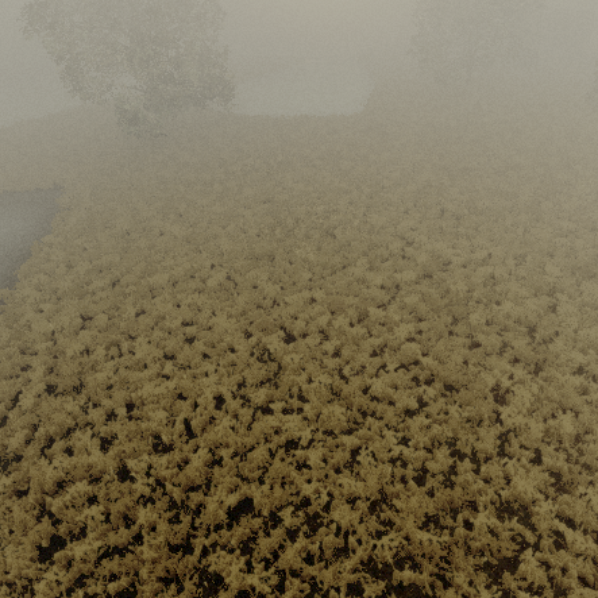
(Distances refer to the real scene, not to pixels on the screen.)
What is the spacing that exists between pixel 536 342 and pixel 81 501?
13.0 meters

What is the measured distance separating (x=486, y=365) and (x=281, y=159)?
19433 mm

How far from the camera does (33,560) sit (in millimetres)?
9711

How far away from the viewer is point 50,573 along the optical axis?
366 inches

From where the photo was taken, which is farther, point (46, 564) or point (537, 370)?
point (537, 370)

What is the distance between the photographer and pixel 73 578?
30.6 ft

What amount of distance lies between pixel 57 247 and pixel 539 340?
2004 cm

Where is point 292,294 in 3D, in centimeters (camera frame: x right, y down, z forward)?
(-25, -23, 1634)

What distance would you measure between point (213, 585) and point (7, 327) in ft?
40.2

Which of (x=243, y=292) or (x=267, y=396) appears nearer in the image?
(x=267, y=396)

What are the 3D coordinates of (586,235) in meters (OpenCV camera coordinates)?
(11.81, -2.66, 17.38)

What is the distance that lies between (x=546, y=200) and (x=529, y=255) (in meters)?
6.28

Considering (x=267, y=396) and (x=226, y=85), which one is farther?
(x=226, y=85)

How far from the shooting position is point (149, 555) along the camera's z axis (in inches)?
363

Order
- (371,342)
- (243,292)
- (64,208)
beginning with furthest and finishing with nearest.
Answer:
(64,208), (243,292), (371,342)

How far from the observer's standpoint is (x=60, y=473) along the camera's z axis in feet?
36.0

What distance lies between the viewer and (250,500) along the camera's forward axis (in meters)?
10.3

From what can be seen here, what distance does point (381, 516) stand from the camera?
967 cm

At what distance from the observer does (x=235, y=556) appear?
368 inches

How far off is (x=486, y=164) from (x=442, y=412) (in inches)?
757

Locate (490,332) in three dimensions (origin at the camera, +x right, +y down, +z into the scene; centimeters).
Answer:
(604, 100, 1371)

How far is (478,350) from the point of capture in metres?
13.1

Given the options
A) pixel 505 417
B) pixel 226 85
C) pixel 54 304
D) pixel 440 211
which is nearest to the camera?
pixel 505 417
